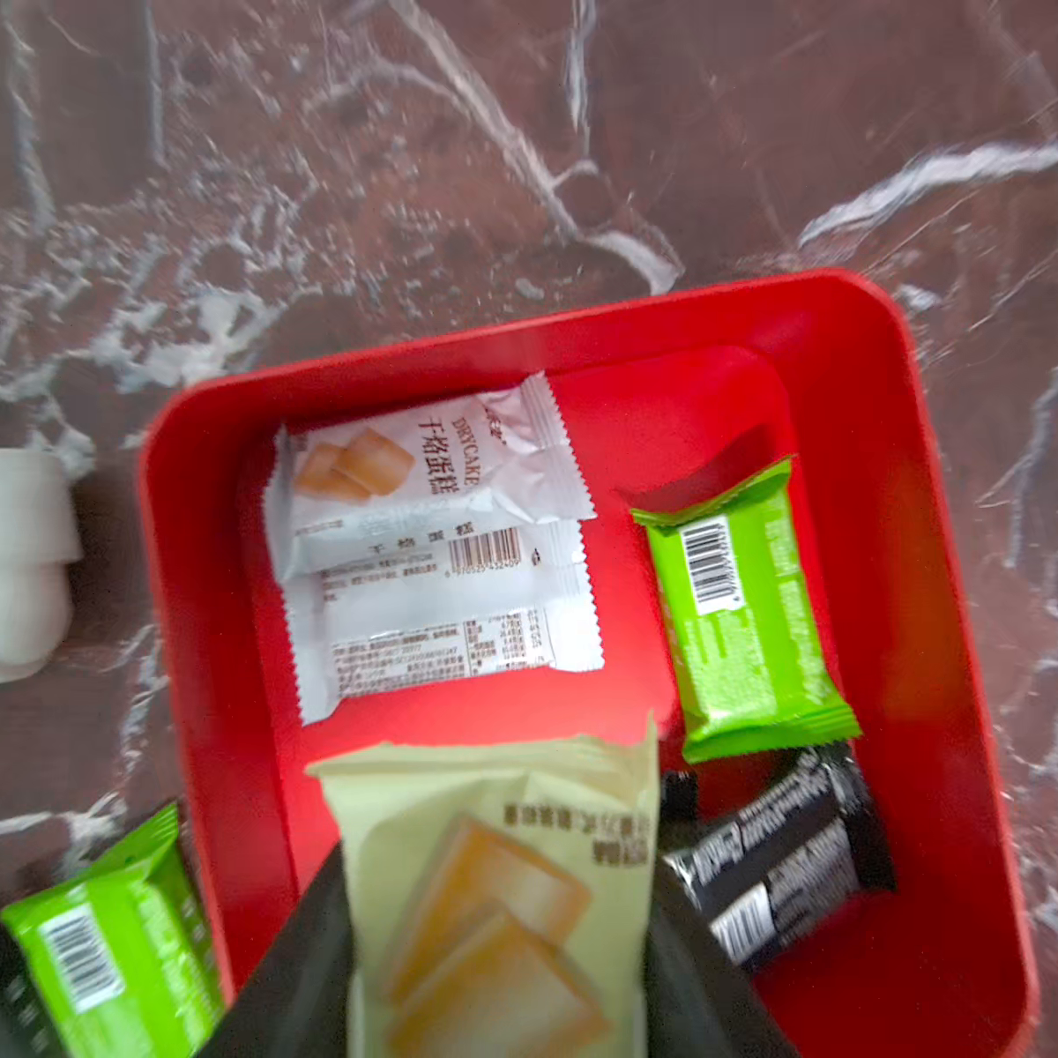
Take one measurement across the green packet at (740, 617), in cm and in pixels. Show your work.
Real size ≈ 4.4 cm
Edge pixels: (669, 636), (810, 600)
Size in pixels = sqrt((810 - 669)^2 + (636 - 600)^2) = 146 px
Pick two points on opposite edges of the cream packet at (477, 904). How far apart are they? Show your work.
Real size ≈ 3.9 cm
Edge pixels: (350, 916), (652, 888)
Size in pixels = sqrt((652 - 350)^2 + (916 - 888)^2) = 303 px
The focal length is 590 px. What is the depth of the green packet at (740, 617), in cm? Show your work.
Distance = focal length * real size / size in pixels = 590 * 4.4 / 146 = 17.8 cm
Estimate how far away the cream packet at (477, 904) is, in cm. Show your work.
Distance = focal length * real size / size in pixels = 590 * 3.9 / 303 = 7.6 cm
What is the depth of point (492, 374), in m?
0.177
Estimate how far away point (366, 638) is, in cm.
17.4
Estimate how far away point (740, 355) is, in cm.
19.8
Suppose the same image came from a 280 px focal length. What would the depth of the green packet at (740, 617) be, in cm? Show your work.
Distance = focal length * real size / size in pixels = 280 * 4.4 / 146 = 8.4 cm
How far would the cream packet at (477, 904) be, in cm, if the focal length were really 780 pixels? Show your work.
Distance = focal length * real size / size in pixels = 780 * 3.9 / 303 = 10.0 cm
